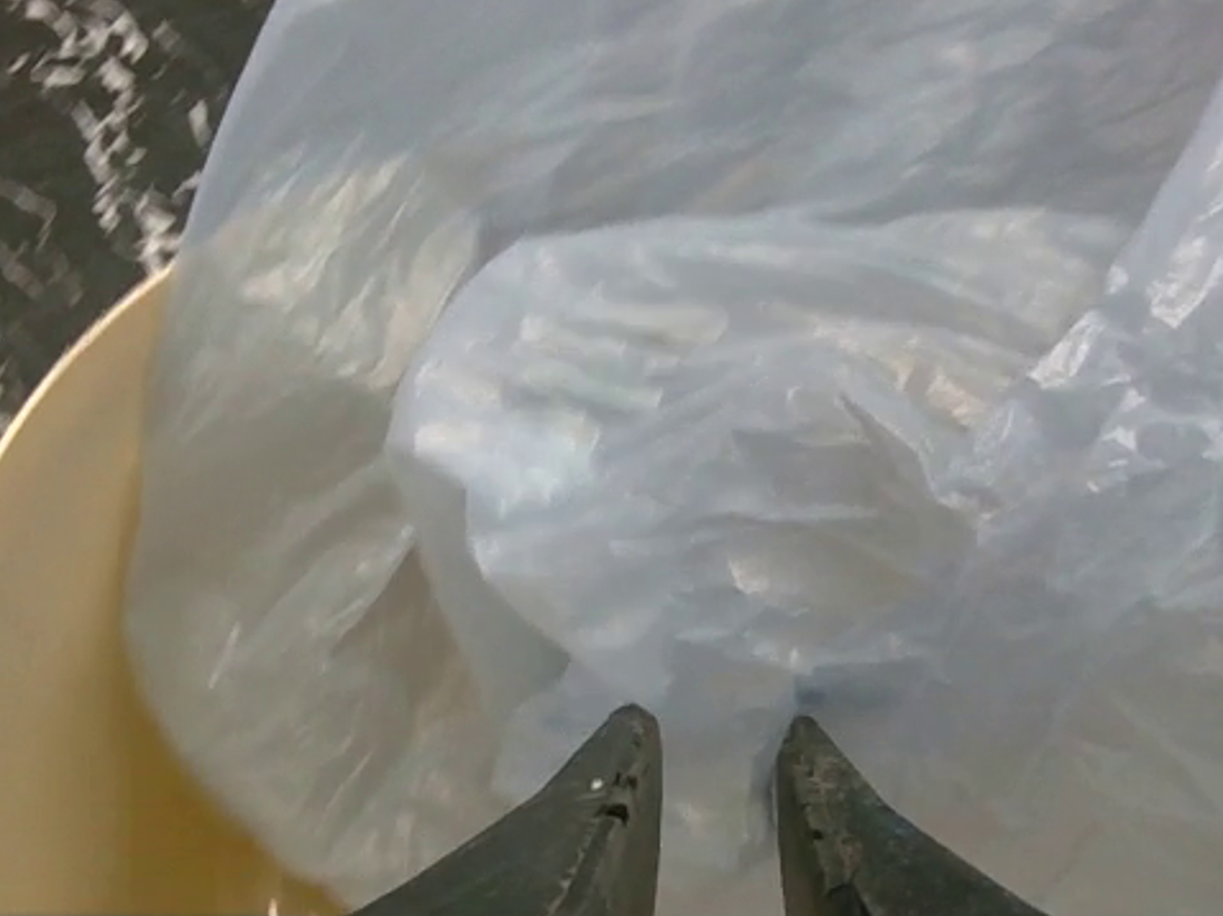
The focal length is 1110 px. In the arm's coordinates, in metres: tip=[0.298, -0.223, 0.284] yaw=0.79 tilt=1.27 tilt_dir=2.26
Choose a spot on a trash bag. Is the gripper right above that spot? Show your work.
Trash bag: pixel (1109, 385)
Spot straight below the gripper: (712, 734)
Error right in the image ≈ 0.044 m
Error up in the image ≈ 0.044 m
Image right, in the arm's axes = (cos(yaw), sin(yaw)) = (cos(0.79), sin(0.79)) = (0.704, 0.710)
Image up, in the arm's axes = (-sin(yaw), cos(yaw)) = (-0.710, 0.704)
Move = error right * image right + error up * image up = 0.044 * (0.704, 0.710) + 0.044 * (-0.710, 0.704) = (0.000, 0.062) m
Target = tip + move = (0.298, -0.223) + (0.000, 0.062) = (0.298, -0.161) m
Distance to move = sqrt(0.000^2 + 0.062^2) = 0.062 m
Lined up (within 0.02 m)? 0.062 >= 0.02, so no
